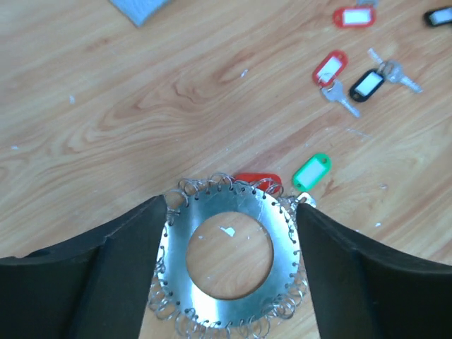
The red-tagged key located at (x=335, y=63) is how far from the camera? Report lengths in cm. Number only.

29.7

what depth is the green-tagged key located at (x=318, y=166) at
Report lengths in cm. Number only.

28.7

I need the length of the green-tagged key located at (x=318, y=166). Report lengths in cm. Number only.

4.8

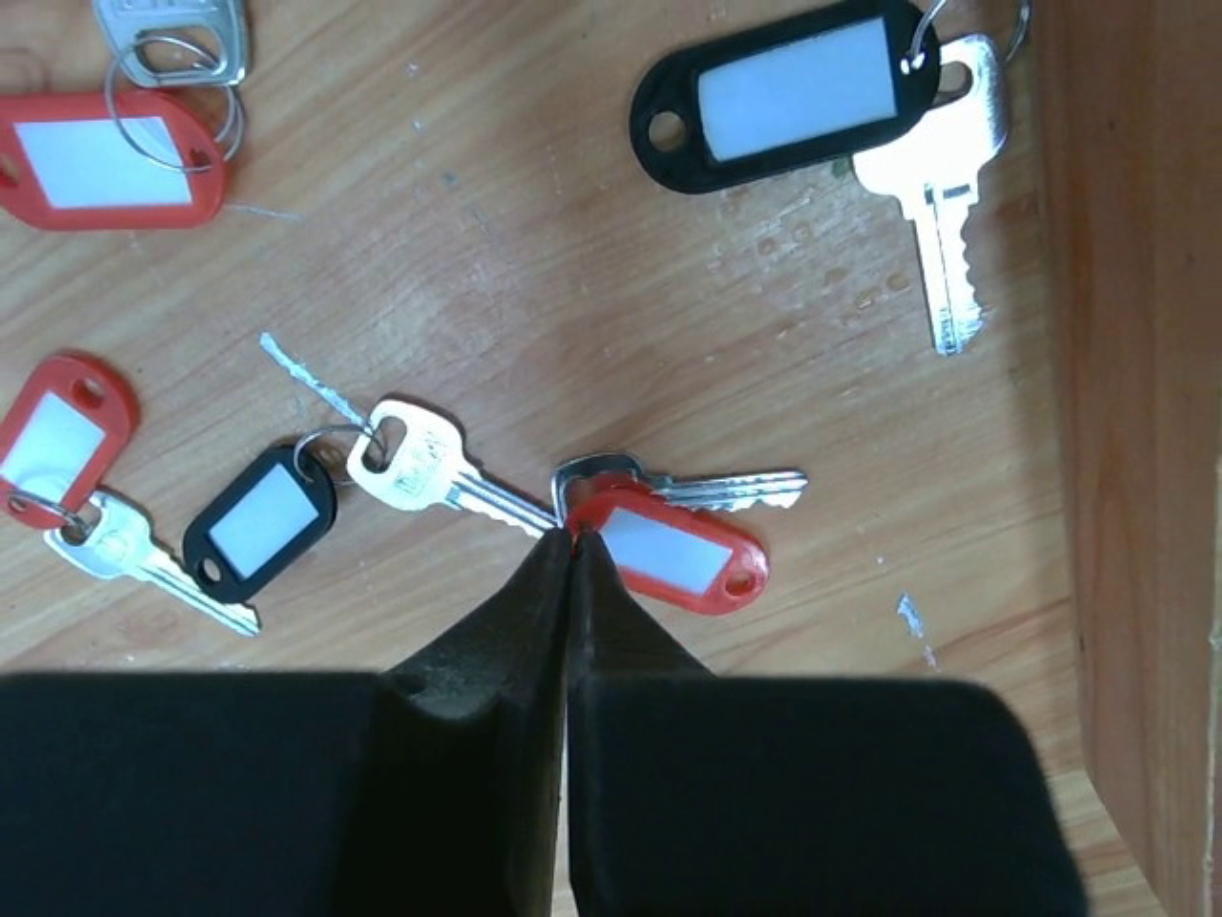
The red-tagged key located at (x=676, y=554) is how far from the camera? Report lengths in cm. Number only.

16.2

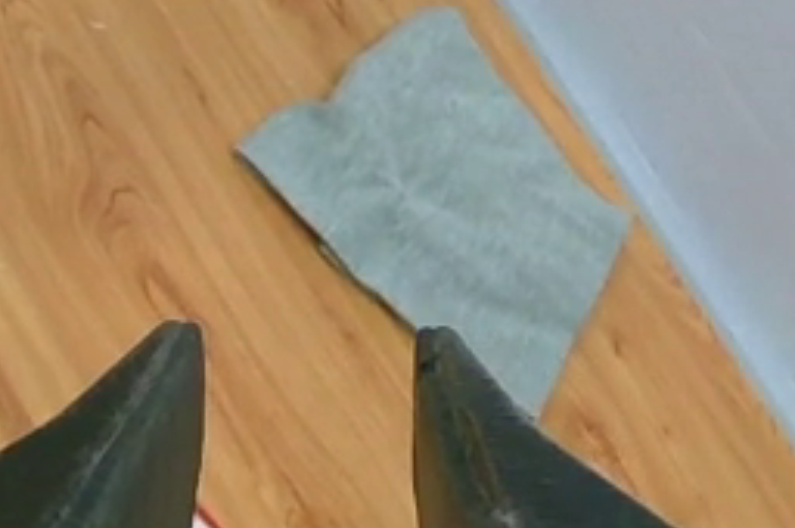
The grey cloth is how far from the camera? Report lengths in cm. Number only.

65.8

